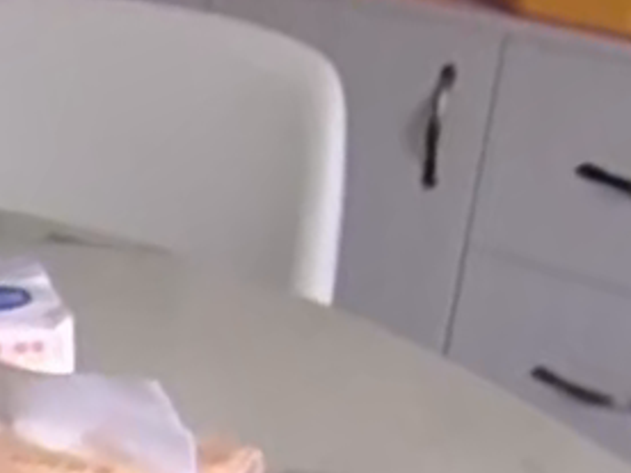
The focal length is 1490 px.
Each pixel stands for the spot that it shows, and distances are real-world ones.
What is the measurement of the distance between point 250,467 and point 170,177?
32.02 inches

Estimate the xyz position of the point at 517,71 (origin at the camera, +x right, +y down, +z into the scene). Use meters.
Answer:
(0.221, -0.180, 1.701)

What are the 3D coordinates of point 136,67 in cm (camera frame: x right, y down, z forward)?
(-16.0, -15.1, 133.4)

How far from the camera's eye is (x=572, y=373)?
69.82 inches

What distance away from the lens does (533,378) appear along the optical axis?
175.5 centimetres

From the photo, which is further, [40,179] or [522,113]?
[522,113]

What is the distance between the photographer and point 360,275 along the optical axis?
6.102 feet

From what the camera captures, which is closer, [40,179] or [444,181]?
[40,179]

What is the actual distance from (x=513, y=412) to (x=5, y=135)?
0.686 meters

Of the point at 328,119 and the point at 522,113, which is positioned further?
the point at 522,113

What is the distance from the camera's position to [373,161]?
5.978 feet

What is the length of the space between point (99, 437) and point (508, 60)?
1251mm

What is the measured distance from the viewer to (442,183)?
1770 millimetres

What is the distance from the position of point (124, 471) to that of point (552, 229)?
1262 mm

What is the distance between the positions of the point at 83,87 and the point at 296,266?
0.251m

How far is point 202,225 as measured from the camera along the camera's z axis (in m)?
1.350

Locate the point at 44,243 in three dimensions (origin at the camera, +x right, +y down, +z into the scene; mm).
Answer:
(-196, 4, 1073)

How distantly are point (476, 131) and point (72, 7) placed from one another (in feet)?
1.850

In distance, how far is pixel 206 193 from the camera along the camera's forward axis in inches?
52.76

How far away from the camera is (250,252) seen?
1.347 m

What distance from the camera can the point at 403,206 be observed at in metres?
1.810
